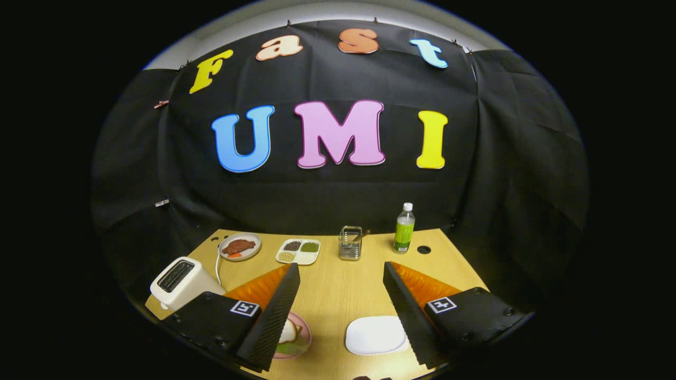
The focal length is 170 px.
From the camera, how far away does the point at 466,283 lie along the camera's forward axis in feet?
1.20

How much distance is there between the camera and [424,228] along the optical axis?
2.641ft

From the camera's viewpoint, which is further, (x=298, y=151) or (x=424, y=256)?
(x=298, y=151)

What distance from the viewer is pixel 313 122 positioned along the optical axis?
608 mm

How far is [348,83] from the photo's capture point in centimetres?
55.0

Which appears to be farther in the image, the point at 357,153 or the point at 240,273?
the point at 357,153

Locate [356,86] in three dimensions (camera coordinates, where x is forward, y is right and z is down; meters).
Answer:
(0.557, 0.056, -0.509)

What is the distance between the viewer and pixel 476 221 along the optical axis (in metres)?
0.72

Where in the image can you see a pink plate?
(304, 326)

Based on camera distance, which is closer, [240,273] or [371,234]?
[240,273]

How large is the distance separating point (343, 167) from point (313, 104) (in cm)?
31.8

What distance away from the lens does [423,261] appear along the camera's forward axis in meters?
0.52

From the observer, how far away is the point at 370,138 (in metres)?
0.64

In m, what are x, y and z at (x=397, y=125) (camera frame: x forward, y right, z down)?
(0.623, 0.222, -0.331)

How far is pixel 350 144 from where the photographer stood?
2.123 feet

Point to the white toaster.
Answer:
(179, 283)

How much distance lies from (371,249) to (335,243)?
15.1 cm

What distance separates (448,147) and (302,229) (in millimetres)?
813

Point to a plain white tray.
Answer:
(376, 335)

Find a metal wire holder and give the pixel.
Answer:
[350,243]

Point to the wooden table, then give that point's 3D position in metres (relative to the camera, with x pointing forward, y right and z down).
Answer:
[338, 295], at (0.403, -0.012, 0.310)

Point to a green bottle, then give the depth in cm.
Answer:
(404, 228), 53.2 cm

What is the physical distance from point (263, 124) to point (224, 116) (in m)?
0.23
